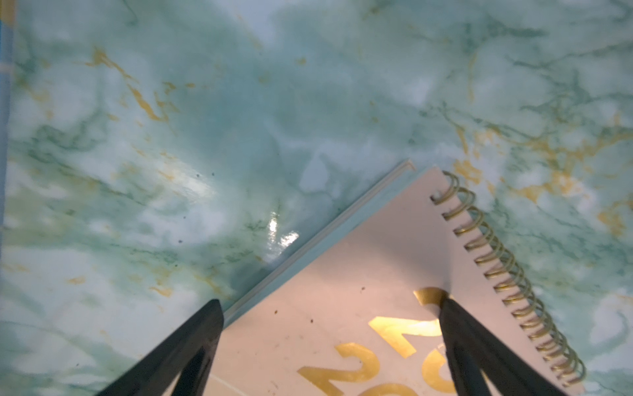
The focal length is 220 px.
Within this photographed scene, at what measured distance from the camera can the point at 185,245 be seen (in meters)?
0.096

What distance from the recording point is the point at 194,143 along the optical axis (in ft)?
0.271

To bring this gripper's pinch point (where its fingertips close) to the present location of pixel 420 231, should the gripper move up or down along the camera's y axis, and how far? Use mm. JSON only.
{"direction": "up", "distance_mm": 32}

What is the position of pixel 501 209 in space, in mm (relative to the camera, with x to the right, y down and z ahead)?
(73, 9, 92)

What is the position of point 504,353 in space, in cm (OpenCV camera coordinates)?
(5.3, 4.7, 6.6)

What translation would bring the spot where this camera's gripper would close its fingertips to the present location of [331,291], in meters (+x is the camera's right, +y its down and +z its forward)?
(0.002, -0.004, 0.009)

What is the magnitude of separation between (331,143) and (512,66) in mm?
66

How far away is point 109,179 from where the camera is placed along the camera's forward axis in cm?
8.7

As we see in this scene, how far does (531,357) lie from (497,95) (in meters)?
0.138

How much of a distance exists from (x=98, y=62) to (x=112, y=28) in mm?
12

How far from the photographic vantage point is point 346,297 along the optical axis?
0.347 ft

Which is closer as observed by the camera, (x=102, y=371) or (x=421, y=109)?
(x=421, y=109)

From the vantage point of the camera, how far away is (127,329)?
113 mm

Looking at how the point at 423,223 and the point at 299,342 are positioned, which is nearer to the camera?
the point at 423,223

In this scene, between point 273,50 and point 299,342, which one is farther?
point 299,342

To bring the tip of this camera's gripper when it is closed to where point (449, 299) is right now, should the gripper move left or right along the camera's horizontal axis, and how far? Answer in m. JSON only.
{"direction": "right", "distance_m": 0.052}

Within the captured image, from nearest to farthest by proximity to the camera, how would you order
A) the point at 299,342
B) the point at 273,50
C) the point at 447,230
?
the point at 273,50, the point at 447,230, the point at 299,342

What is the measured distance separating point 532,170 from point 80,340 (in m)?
0.228

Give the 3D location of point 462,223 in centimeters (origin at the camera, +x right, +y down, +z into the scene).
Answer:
(5.7, 1.5, 9.3)

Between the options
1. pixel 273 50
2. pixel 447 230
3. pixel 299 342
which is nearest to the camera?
pixel 273 50

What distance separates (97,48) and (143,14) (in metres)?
0.020

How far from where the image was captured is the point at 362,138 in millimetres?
82

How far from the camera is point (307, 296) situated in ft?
0.345

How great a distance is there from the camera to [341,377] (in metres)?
0.127

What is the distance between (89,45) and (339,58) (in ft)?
0.269

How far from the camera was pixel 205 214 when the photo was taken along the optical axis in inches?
3.61

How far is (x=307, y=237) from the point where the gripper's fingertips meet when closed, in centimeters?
3.1
